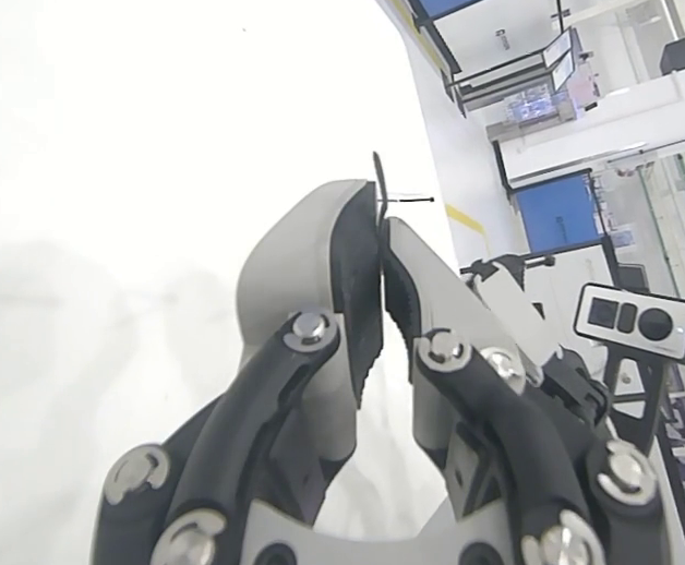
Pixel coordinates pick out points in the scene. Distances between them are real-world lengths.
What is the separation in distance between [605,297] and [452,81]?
2959mm

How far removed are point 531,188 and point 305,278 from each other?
3.690 m

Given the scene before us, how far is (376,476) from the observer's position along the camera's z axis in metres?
0.370

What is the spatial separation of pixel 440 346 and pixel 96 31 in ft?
0.669

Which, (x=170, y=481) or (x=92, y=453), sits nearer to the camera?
(x=170, y=481)

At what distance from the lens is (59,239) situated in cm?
18.2

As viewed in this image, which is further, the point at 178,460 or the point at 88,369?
the point at 88,369

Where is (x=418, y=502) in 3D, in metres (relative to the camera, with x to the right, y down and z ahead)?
(0.063, 0.168, 0.426)

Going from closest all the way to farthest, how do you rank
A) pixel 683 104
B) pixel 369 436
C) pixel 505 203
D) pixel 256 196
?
pixel 256 196
pixel 369 436
pixel 683 104
pixel 505 203

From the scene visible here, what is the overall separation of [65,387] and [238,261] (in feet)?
0.360

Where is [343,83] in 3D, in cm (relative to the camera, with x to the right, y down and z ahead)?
(0.1, -19.6, 44.2)

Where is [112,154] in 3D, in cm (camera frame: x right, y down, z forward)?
(-9.6, -5.6, 20.4)

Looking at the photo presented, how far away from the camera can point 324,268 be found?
10.2 centimetres

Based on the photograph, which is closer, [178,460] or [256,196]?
[178,460]

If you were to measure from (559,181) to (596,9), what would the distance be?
1.377m

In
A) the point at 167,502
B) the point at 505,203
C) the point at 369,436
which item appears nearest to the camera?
the point at 167,502

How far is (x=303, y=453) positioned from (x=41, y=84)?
0.170 m

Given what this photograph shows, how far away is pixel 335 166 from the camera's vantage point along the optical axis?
402mm

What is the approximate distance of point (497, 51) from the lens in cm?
266.0

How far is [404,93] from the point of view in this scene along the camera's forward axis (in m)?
0.618

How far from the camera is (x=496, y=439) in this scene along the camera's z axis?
0.078 m

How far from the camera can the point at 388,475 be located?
387 millimetres

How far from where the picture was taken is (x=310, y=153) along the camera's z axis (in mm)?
366
